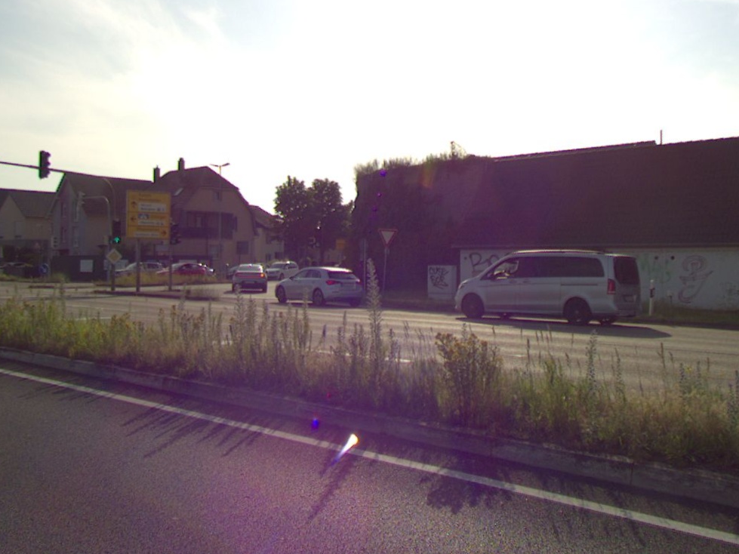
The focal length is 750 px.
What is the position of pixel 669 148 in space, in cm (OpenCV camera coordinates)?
(1215, -506, 3043)

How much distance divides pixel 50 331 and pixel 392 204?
2942 centimetres

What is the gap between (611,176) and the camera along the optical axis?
31184 mm

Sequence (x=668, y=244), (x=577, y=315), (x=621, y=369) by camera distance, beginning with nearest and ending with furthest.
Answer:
(x=621, y=369) → (x=577, y=315) → (x=668, y=244)

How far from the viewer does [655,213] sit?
28728 mm

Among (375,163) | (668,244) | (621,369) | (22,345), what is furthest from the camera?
(375,163)

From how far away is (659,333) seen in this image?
17584mm

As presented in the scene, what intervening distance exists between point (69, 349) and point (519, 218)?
25197mm

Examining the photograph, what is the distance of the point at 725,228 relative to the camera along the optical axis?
87.4 ft

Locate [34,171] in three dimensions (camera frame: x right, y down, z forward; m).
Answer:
(-14.63, -4.49, 32.45)

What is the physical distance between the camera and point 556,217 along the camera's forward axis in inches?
1234

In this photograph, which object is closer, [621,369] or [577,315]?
[621,369]

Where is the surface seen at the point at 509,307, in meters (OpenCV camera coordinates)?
(3.81, 0.80, 20.65)

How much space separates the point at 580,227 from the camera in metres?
30.3

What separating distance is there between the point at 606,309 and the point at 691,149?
46.3ft

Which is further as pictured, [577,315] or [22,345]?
[577,315]

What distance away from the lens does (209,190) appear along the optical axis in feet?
236

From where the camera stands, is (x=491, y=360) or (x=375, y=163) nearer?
(x=491, y=360)

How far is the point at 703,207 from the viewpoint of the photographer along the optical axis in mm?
27671

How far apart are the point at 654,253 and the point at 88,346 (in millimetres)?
23493

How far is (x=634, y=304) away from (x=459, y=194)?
18400 millimetres

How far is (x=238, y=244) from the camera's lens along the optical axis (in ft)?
247

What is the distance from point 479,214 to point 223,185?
44881mm
